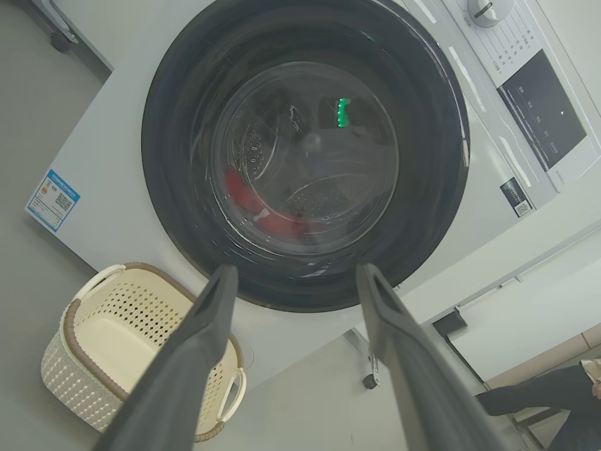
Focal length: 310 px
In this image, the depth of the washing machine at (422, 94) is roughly 14 inches.
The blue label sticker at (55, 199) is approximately 2 inches in width.
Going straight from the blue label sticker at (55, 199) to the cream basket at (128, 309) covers 8 inches.
